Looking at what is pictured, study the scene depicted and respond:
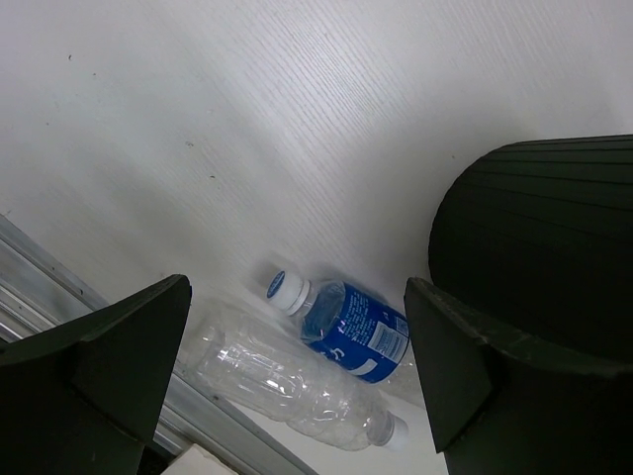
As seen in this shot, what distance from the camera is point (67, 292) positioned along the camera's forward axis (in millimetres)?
298

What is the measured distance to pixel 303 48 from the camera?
0.935ft

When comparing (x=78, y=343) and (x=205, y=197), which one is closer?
(x=78, y=343)

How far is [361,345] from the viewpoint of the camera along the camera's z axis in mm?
292

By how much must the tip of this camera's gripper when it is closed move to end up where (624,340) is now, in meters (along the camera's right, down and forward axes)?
(0.144, 0.027, 0.019)

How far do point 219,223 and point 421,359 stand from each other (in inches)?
8.50

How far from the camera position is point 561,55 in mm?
327

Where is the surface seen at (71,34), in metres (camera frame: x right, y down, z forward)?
(-0.158, -0.137, 0.255)

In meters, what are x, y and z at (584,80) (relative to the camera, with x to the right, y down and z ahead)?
(0.242, -0.141, 0.338)

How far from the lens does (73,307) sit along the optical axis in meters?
0.302

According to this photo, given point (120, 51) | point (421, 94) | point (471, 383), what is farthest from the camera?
point (421, 94)

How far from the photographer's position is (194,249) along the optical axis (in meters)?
0.308

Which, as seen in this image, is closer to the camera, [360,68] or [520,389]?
[520,389]

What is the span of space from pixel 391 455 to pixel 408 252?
227mm

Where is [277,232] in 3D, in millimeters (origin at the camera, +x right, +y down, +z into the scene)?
(-26, -7, 318)

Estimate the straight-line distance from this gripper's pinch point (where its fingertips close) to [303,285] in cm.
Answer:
14.7

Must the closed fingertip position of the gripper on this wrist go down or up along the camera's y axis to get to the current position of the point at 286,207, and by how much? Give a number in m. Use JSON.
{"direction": "up", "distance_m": 0.044}

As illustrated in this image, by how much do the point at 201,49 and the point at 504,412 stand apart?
0.284 meters

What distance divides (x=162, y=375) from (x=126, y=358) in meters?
0.028

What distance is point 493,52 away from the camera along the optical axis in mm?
314

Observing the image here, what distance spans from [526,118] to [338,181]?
0.177 metres

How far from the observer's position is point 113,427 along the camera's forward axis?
3.74 inches

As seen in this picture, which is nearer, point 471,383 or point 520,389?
point 520,389

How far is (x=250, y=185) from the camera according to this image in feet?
0.997

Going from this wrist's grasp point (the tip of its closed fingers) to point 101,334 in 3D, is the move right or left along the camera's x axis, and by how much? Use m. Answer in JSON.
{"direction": "left", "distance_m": 0.043}

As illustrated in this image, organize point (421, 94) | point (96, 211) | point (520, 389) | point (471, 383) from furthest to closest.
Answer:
1. point (421, 94)
2. point (96, 211)
3. point (471, 383)
4. point (520, 389)

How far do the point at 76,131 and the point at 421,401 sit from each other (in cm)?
39.0
